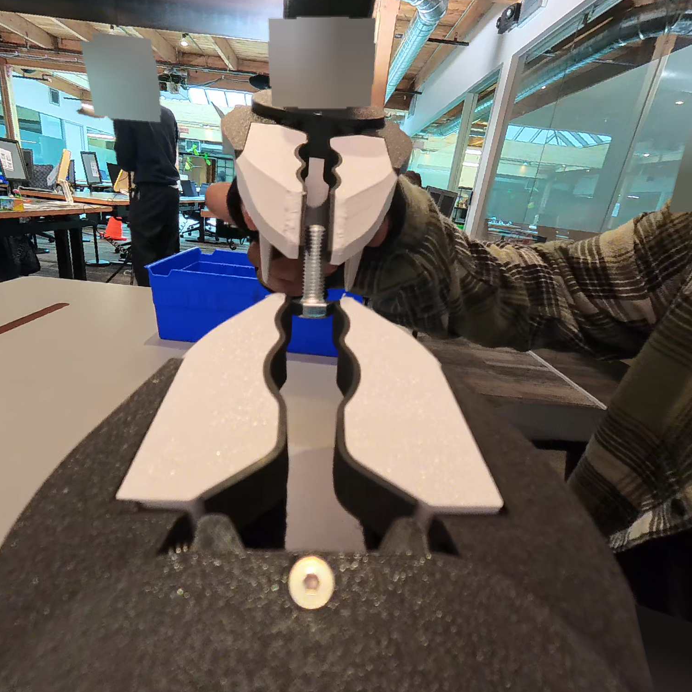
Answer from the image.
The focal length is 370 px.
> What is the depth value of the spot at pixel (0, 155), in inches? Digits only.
97.7
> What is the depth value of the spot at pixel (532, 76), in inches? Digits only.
145.9
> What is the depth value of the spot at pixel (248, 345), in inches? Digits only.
3.9
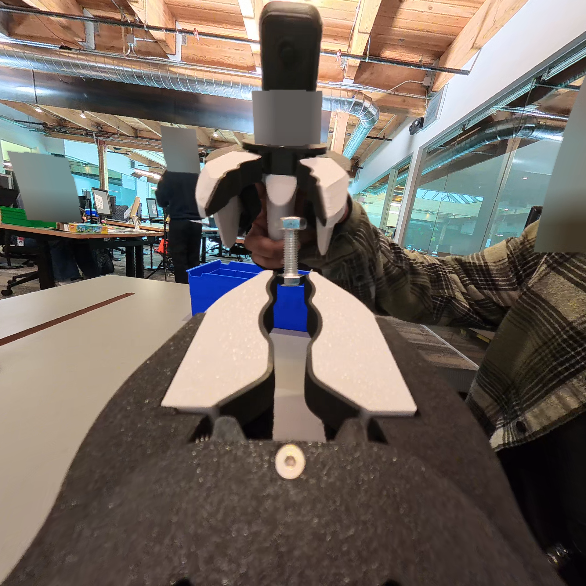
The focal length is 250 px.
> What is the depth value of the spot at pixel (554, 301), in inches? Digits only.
10.7
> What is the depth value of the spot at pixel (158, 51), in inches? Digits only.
139.9
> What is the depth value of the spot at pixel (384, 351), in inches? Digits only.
3.1
